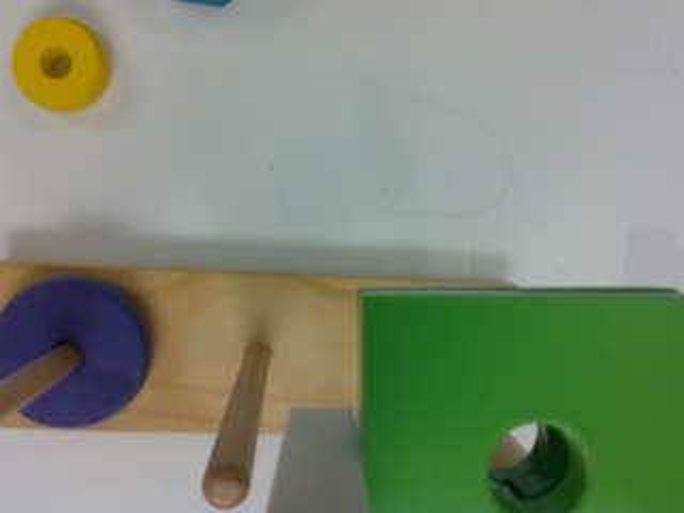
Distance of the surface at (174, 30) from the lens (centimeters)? 35.7 centimeters.
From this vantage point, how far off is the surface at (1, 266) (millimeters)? 343 millimeters.
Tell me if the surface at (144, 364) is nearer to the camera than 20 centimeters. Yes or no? No.
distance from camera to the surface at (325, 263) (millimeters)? 371 millimeters.
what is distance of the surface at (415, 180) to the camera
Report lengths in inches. 14.6 inches.
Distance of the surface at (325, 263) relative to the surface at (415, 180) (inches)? 2.7 inches.
